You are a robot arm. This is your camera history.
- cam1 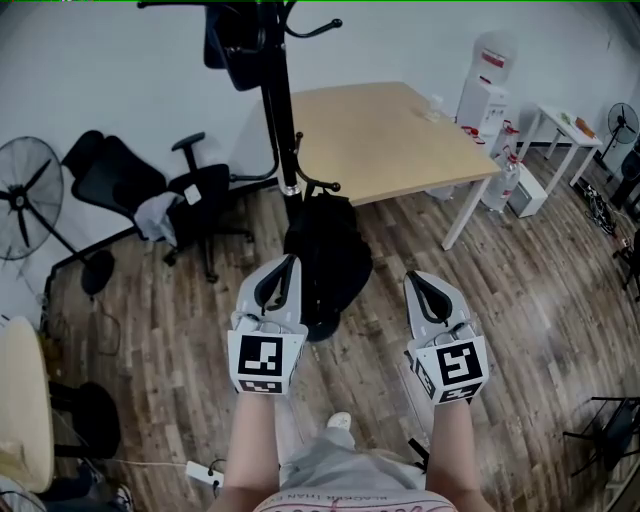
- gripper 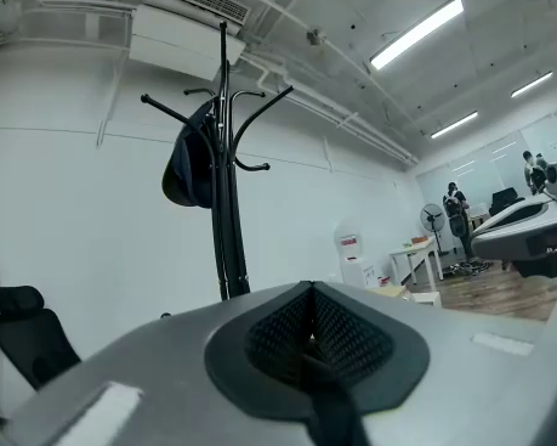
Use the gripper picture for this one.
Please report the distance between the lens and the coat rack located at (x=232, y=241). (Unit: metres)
0.35
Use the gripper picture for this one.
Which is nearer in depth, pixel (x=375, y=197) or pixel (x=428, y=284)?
pixel (x=428, y=284)
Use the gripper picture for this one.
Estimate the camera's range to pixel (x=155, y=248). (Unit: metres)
1.16
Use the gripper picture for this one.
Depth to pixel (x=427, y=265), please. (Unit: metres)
1.85
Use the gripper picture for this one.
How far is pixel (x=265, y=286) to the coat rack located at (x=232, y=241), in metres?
1.29
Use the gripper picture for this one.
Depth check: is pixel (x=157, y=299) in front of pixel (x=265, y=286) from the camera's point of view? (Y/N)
Y
